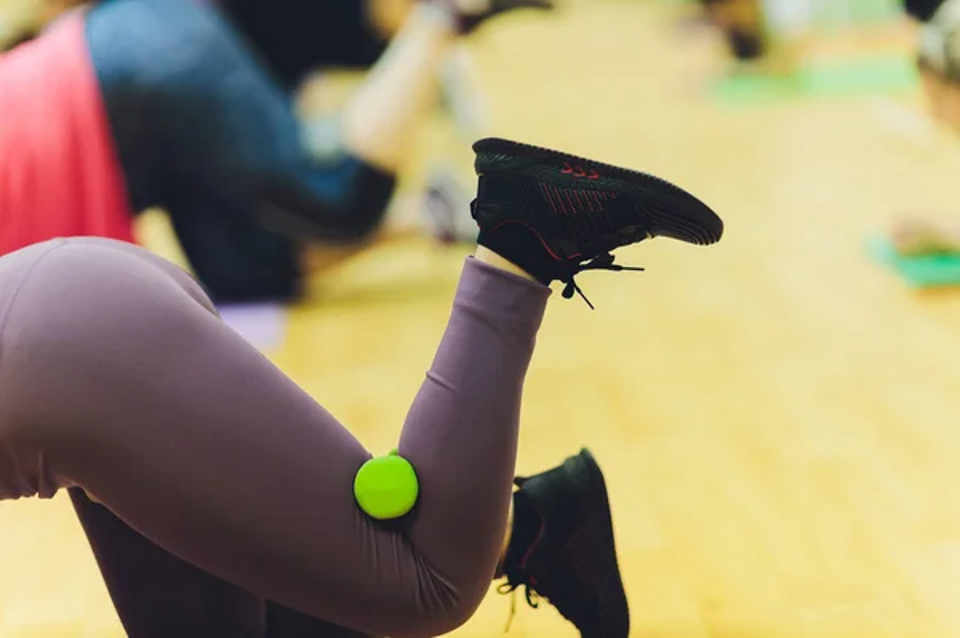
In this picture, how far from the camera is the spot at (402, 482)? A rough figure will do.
Roughly 166 centimeters.
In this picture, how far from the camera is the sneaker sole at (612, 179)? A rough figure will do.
Roughly 172 centimeters.
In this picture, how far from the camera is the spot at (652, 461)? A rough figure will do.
Roughly 249 centimeters.
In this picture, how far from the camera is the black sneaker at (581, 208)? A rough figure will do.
Roughly 172 centimeters.
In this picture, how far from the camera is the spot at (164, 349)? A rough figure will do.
Roughly 159 centimeters.
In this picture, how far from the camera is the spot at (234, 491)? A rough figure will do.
Roughly 159 centimeters.
